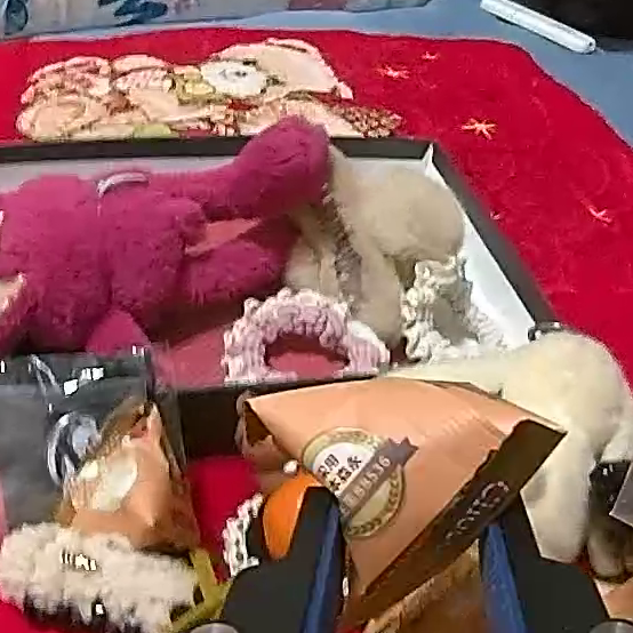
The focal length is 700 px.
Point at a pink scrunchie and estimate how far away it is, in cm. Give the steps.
Location: (304, 330)
Opposite edges: (223, 338), (368, 327)
Size in the image = sqrt((368 - 223)^2 + (338 - 327)^2) = 145 px
Real size: about 6.5 cm
Distance from the camera = focal length * real size / size in the image = 700 * 6.5 / 145 = 31.4 cm
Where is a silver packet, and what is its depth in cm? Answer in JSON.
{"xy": [51, 431], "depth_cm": 22.0}
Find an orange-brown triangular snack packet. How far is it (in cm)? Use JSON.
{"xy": [408, 478], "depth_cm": 10.5}
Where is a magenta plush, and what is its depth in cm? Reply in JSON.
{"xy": [86, 248], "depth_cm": 26.5}
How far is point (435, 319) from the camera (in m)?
0.326
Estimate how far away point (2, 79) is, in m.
0.495
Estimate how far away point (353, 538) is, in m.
0.108
